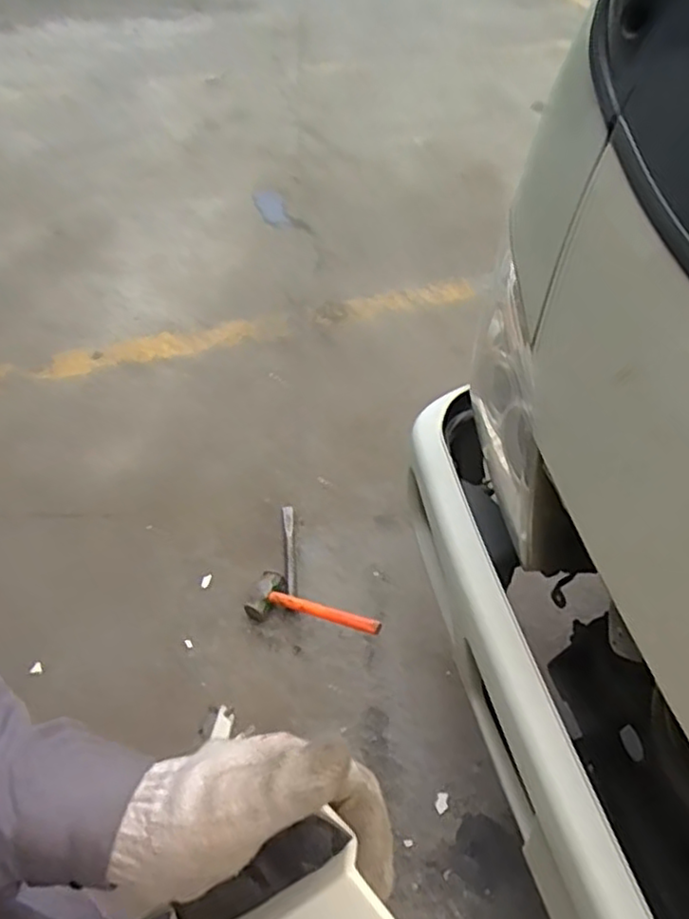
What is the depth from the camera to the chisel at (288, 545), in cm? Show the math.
Edges: (288, 505), (290, 595)
Actual size parallel to the image plane ≈ 21.8 cm
Apparent size = sqrt((290 - 288)^2 + (595 - 505)^2) = 90 px
Focal length ≈ 680 px
Depth = focal length * actual size / apparent size = 680 * 21.8 / 90 = 164.7 cm
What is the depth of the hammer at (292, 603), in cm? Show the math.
Edges: (259, 580), (377, 635)
Actual size parallel to the image plane ≈ 29.1 cm
Apparent size = sqrt((377 - 259)^2 + (635 - 580)^2) = 130 px
Depth = focal length * actual size / apparent size = 680 * 29.1 / 130 = 152.2 cm
